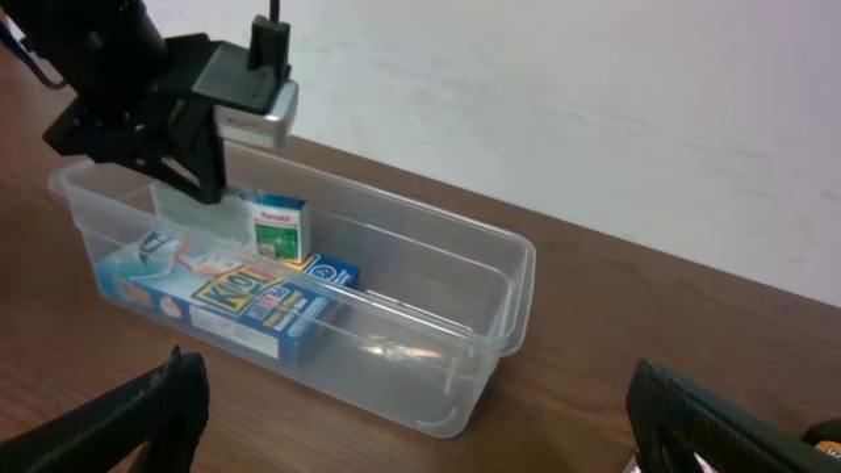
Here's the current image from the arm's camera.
### side-to-side offset of the container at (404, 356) from fingertips
0.8cm left

### In the direction the gripper is pointing, how far off is the container?
(A) 12.3cm (B) 19.2cm
(A) 12.3cm

